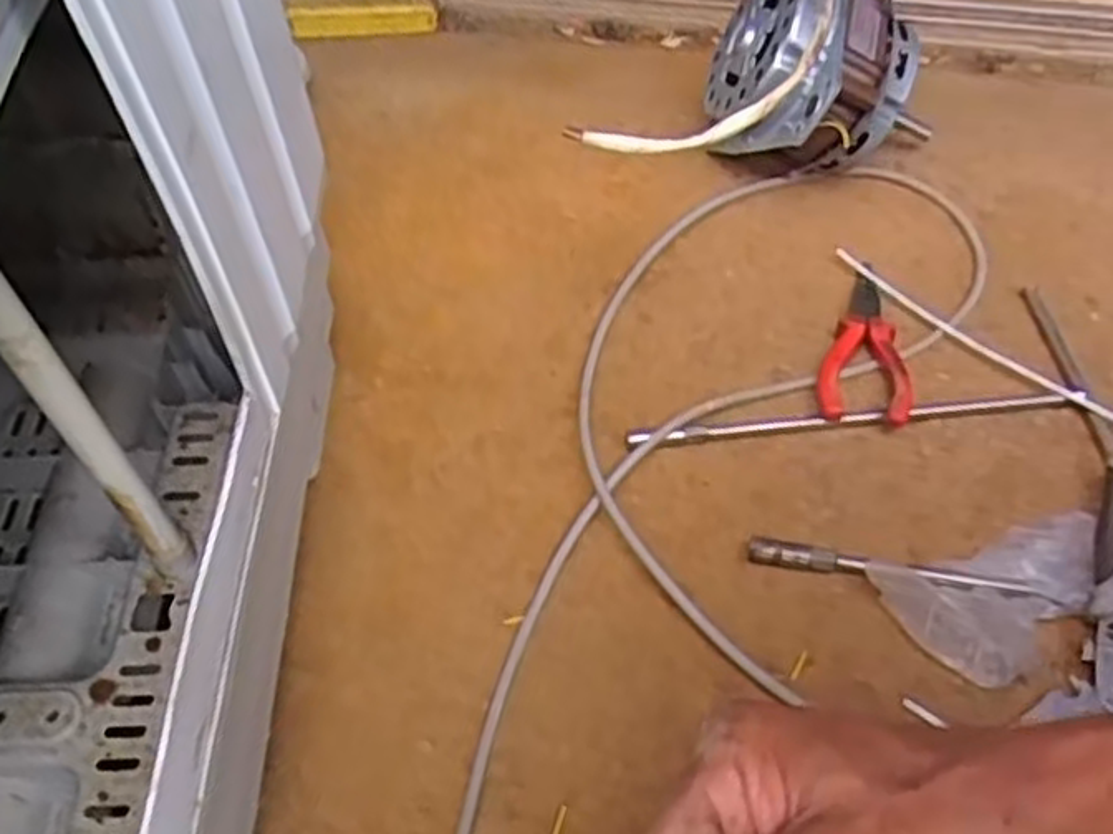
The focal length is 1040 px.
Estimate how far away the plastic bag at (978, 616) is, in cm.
55.2
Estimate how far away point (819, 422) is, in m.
0.635
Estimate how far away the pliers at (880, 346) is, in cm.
66.6
